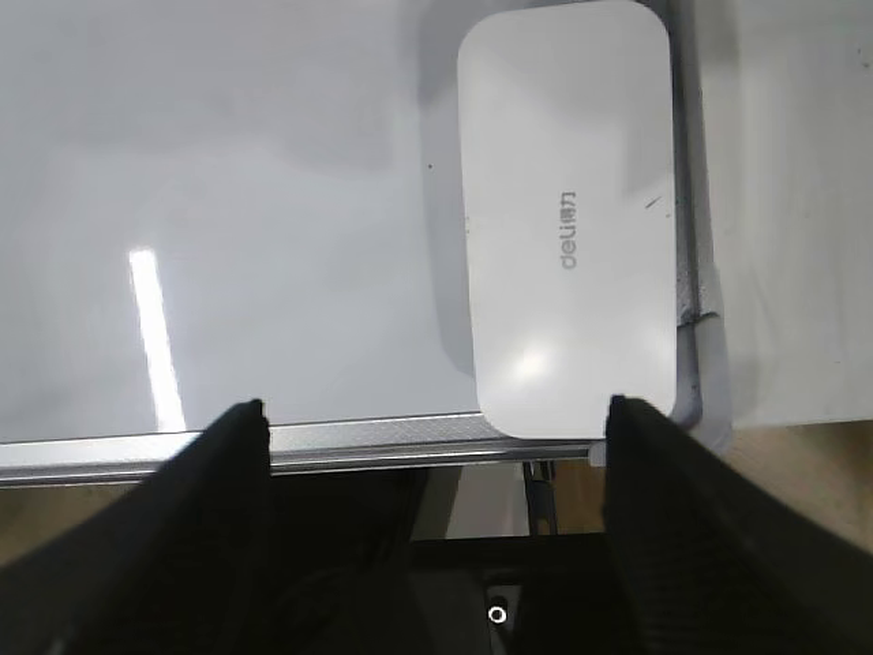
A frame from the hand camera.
[request] Sideways, where's the white eraser at (569, 220) compared to the fingertips? (in millimetres)
[reply] 44 millimeters right, more or less.
[request] how far do I still have to push forward to be even with the white eraser at (569, 220)
(in millimetres)
[reply] 99 millimeters ahead.
[request] What vertical jog, in the end effector's frame, puts the fingertips in line with the white eraser at (569, 220)? (in millimetres)
[reply] Moving 10 millimeters up aligns it.
